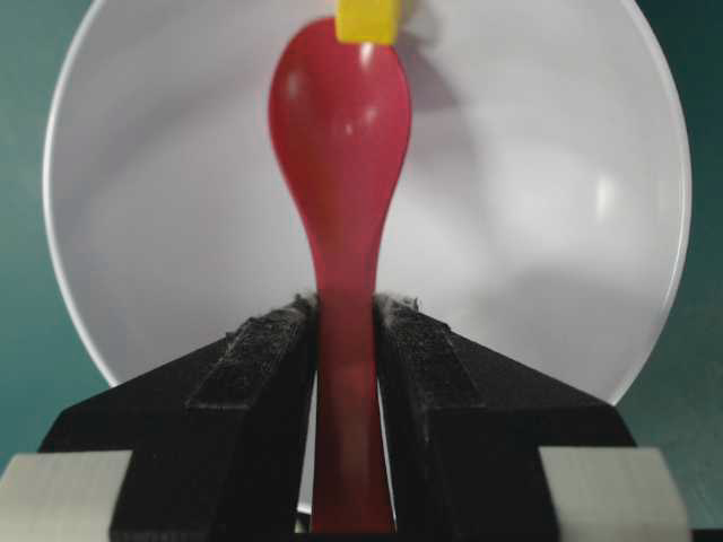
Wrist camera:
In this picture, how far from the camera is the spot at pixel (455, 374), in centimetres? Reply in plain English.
Close to 10.3 cm.

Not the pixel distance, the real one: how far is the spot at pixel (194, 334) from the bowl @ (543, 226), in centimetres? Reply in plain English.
About 10.2 cm, straight-line.

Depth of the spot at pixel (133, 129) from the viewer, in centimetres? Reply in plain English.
Estimated at 19.4 cm.

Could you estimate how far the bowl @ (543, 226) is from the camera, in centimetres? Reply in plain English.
Maybe 19.9 cm.

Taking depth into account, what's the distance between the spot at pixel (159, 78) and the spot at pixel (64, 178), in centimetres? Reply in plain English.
The distance is about 3.6 cm.

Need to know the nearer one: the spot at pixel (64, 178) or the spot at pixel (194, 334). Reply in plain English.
The spot at pixel (64, 178), it seems.

